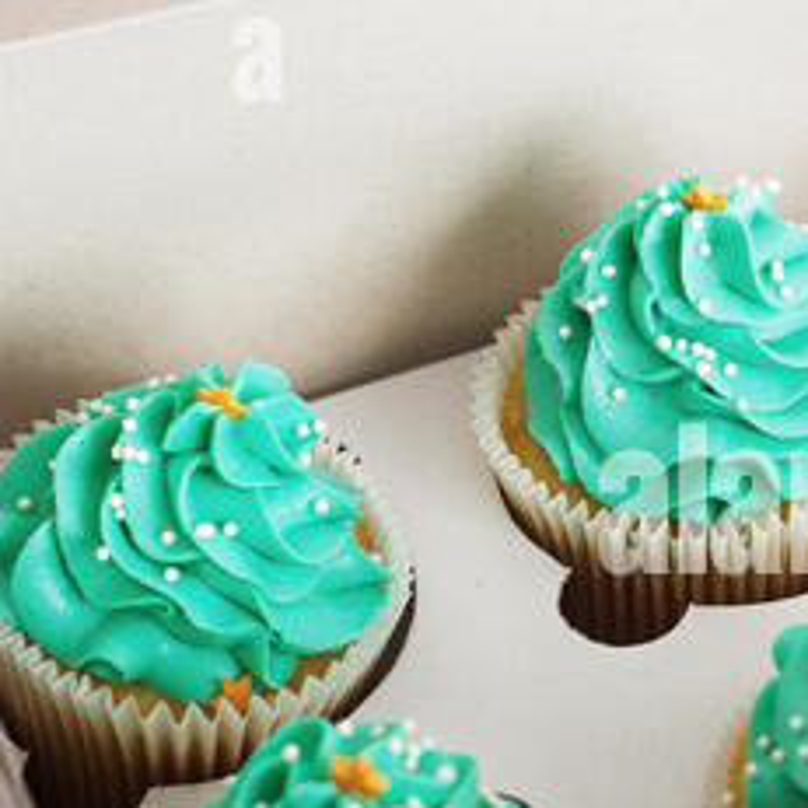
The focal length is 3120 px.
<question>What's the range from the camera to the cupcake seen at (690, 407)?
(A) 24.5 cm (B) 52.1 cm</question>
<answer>(B) 52.1 cm</answer>
